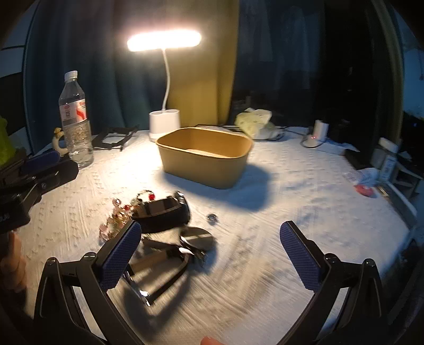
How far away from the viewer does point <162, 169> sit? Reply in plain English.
Roughly 301 millimetres from the viewpoint.

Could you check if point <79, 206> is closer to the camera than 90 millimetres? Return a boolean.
False

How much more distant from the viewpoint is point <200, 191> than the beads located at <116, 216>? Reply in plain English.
Estimated 66 millimetres.

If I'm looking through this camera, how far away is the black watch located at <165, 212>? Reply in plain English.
Close to 154 millimetres.

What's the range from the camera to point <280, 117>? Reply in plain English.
Looks like 609 millimetres.

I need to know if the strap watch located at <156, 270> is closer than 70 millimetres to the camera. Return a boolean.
False

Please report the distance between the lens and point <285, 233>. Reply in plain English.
Roughly 99 millimetres from the viewpoint.

